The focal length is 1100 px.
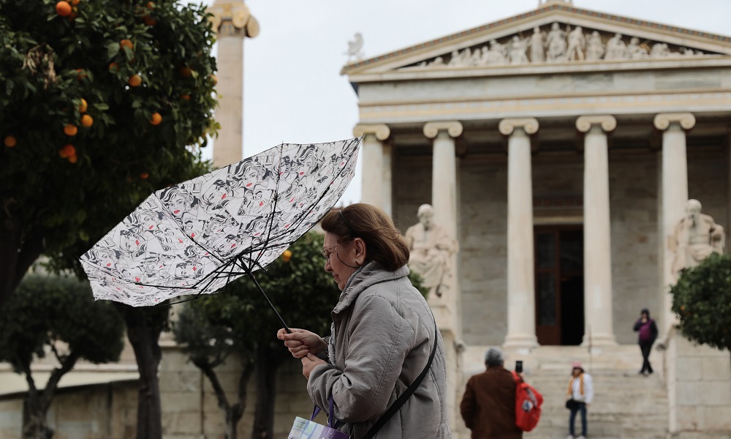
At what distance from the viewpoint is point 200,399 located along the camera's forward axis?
2489 centimetres

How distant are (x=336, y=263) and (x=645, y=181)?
33.8 m

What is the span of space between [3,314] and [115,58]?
19.6m

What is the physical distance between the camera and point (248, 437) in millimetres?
24562

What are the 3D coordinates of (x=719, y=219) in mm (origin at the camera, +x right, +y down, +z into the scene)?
(11492, 12, 35625)

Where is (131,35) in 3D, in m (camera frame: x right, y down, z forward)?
(-2.26, -1.78, 10.61)

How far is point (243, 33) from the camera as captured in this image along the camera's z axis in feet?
104

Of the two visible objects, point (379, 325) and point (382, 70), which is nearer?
point (379, 325)

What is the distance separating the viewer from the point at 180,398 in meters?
24.9

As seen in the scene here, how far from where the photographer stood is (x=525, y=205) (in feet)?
108

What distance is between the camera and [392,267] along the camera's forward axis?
4.01 meters

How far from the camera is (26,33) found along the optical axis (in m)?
10.2

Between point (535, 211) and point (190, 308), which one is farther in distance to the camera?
point (535, 211)

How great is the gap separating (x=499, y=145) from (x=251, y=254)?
1287 inches

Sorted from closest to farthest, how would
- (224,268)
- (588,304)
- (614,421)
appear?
1. (224,268)
2. (614,421)
3. (588,304)

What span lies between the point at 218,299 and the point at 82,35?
37.8ft

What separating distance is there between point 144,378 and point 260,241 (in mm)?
17021

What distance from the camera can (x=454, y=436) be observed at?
20.2m

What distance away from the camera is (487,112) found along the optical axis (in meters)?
33.8

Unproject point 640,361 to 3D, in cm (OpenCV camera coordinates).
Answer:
(713, 368, 2845)

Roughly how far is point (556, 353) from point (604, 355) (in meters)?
1.47

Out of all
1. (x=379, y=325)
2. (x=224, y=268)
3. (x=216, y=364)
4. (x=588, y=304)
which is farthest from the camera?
(x=588, y=304)

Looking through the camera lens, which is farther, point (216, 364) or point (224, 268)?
point (216, 364)
